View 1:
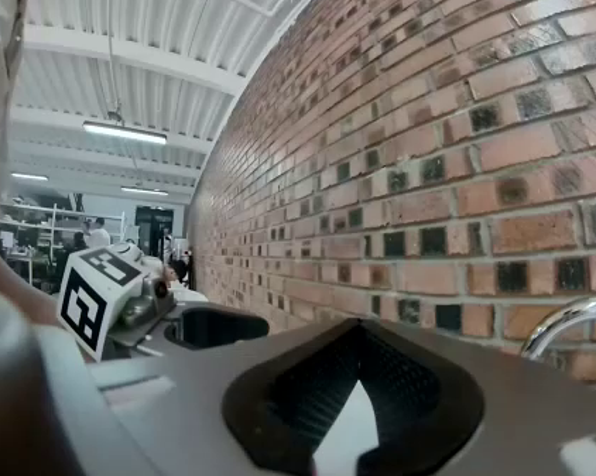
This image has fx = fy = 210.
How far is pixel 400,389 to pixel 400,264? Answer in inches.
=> Roughly 12.2 inches.
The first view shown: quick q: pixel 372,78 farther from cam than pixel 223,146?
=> No.
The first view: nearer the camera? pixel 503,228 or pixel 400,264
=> Pixel 503,228.
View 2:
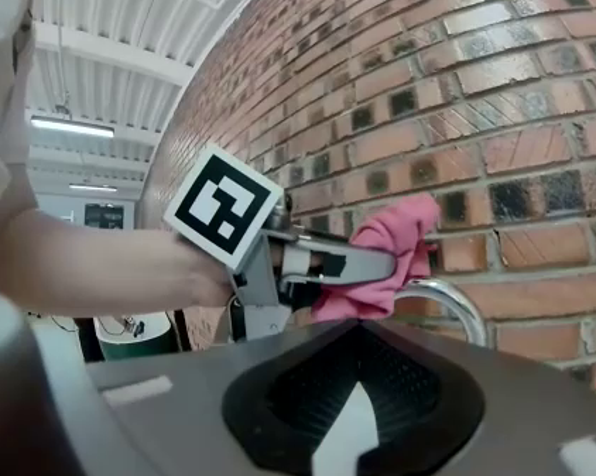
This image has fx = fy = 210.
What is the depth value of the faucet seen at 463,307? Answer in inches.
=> Roughly 6.1 inches.
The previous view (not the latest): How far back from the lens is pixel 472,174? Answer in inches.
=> Roughly 9.1 inches.
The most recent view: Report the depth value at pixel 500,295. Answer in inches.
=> Roughly 7.0 inches.
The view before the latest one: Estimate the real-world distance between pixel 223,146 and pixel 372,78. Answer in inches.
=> Roughly 75.8 inches.
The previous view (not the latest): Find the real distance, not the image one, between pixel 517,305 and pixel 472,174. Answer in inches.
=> Roughly 7.9 inches.
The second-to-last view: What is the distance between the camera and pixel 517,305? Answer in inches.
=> Roughly 7.0 inches.
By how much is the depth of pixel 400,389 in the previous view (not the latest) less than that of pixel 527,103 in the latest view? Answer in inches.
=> 2.3 inches.
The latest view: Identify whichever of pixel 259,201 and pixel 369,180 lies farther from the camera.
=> Pixel 369,180.
